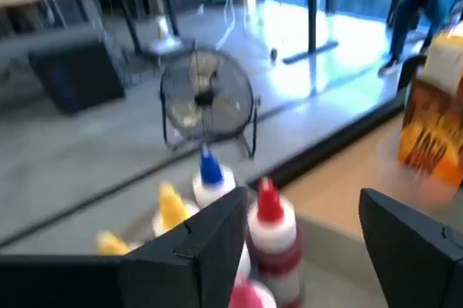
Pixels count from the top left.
Q: distance from camera to the red-capped bottle near [276, 246]?
(A) 15.8cm
(B) 23.4cm
A: A
Q: Given the wrist camera frame, should the end effector be moved up or down to point directly at the red-capped bottle near [276, 246]?
(A) down
(B) up
A: A
Q: Looking at the gripper, is the red-capped bottle near [276, 246] off to its left or its right?
(A) right
(B) left
A: B
